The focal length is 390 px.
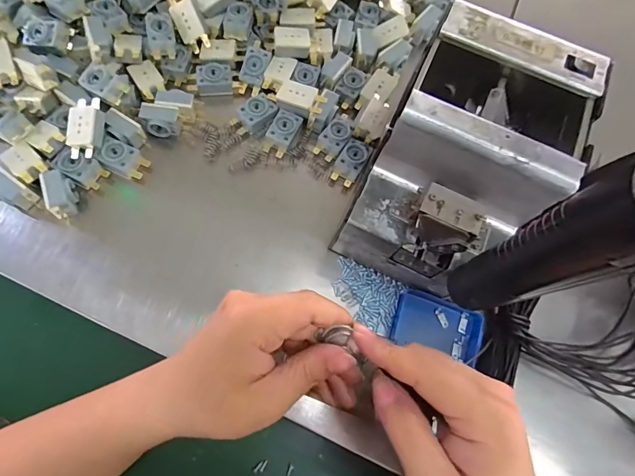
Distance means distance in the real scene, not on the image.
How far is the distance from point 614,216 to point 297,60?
13.89 inches

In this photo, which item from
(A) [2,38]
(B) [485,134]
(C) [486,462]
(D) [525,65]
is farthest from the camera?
(A) [2,38]

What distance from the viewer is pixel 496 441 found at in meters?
0.198

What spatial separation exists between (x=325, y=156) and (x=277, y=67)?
4.39 inches

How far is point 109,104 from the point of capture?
0.359 meters

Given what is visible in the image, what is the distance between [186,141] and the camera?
15.80 inches

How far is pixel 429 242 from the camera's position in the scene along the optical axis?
30.6cm

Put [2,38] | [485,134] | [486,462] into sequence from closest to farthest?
[486,462] → [485,134] → [2,38]

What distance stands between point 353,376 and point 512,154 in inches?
6.85

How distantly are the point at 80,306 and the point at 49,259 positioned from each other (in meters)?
0.054

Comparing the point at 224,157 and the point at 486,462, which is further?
the point at 224,157

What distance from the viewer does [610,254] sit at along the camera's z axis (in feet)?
0.550

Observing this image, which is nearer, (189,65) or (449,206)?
(449,206)

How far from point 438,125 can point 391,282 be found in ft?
0.518

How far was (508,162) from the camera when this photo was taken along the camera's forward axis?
264 millimetres

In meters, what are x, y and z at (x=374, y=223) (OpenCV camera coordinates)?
(0.042, -0.011, 0.305)

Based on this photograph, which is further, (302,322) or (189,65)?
(189,65)

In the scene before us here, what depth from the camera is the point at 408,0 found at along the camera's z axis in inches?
18.61

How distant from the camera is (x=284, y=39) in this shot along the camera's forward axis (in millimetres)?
412

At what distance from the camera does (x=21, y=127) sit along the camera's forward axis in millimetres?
343

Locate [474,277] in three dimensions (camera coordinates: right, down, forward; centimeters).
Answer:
(9.8, 2.5, 25.9)

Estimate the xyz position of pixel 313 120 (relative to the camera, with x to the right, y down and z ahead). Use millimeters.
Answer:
(-5, -119, 398)

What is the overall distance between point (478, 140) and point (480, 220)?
0.058 meters
